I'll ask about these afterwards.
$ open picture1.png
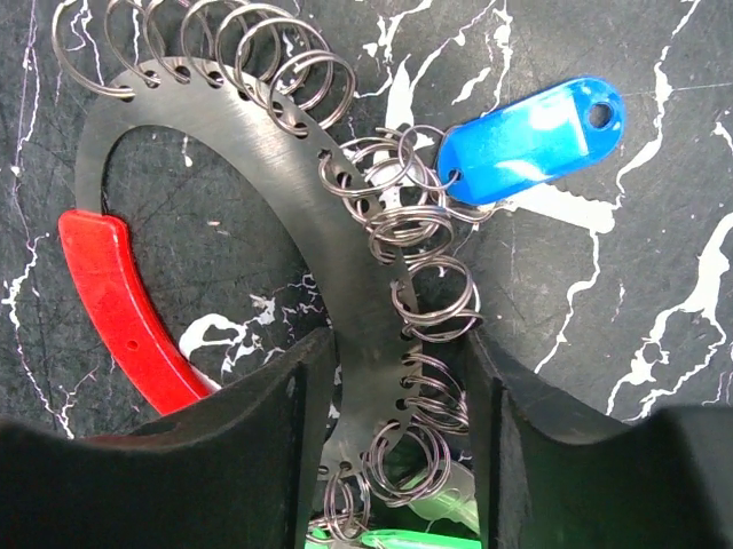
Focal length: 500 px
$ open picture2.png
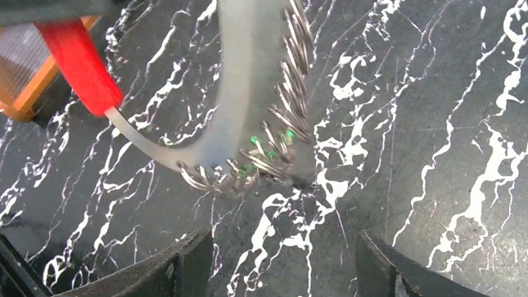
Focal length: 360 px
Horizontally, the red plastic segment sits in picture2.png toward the left.
